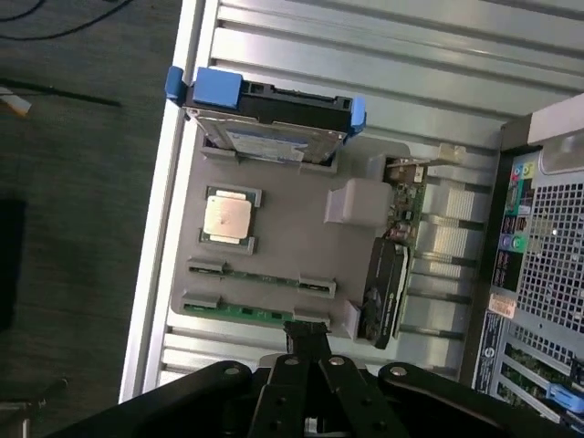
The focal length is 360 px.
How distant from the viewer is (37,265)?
1208 millimetres

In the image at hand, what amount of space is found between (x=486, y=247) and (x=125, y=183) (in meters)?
1.147

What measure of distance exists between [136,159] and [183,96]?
1.108 metres

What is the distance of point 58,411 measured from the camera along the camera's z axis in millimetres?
1213

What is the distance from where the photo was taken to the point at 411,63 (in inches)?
14.89

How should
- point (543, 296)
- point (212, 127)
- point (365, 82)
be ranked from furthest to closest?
1. point (365, 82)
2. point (543, 296)
3. point (212, 127)

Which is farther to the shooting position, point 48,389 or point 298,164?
point 48,389

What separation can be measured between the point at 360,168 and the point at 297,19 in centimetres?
16.8

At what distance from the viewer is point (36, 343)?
121.2cm

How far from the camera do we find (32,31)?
1201 mm

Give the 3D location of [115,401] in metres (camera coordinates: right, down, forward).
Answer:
(-0.601, 0.608, 1.215)

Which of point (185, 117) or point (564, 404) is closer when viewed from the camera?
point (564, 404)

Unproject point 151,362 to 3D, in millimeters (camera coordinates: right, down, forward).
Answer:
(-145, 145, 371)

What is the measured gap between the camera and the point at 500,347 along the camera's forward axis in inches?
14.24

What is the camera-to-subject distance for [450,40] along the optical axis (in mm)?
374

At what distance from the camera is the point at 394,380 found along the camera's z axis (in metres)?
0.098

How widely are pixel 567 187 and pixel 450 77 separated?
0.531 ft

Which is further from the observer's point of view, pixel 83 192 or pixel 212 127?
pixel 83 192

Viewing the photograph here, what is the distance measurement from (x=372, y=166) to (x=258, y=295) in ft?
0.563

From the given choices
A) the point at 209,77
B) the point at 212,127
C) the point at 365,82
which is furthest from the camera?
the point at 365,82

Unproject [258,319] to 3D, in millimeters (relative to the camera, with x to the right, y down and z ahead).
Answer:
(-31, 92, 341)

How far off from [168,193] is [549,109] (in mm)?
360

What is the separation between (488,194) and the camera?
1.240ft
